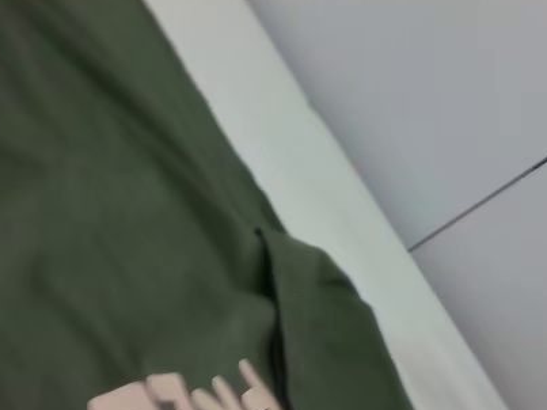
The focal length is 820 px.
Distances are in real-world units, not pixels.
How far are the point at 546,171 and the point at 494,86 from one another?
4.40 inches

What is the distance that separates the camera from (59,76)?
1.480ft

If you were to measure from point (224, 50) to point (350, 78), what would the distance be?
0.259 metres

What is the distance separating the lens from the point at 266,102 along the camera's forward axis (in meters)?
0.812

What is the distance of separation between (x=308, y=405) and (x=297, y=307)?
0.065 metres

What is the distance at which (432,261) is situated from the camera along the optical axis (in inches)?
38.03

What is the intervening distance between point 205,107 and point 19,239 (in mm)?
320

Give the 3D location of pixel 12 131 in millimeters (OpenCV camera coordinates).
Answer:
(-117, -33, 373)

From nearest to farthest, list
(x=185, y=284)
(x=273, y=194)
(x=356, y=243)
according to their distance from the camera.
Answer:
(x=185, y=284) → (x=273, y=194) → (x=356, y=243)

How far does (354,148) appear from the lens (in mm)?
1010

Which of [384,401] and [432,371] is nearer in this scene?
[384,401]

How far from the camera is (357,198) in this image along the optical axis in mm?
885

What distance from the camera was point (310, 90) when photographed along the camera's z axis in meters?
1.038

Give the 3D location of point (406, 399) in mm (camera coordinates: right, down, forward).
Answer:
(86, 127, 535)

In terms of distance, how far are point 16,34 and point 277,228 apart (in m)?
0.228

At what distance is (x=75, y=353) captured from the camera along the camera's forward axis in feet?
1.010

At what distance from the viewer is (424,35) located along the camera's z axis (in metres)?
0.979

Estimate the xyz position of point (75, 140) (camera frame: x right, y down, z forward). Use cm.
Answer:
(-10.0, -3.3, 41.9)

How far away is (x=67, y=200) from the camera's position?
14.66 inches

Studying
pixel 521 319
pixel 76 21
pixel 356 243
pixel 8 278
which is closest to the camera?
pixel 8 278

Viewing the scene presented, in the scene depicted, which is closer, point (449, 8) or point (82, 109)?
point (82, 109)

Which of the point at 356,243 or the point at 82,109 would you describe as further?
the point at 356,243

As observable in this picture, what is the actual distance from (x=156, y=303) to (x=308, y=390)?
11.5 cm
